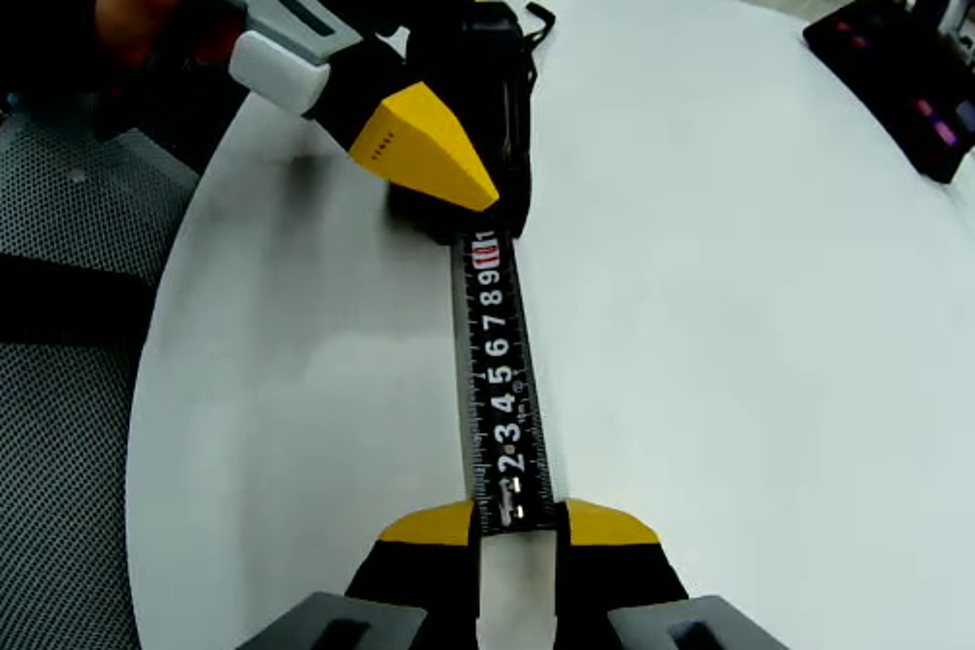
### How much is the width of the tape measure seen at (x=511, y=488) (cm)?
2.1 cm.

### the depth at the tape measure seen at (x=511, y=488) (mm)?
109 mm.

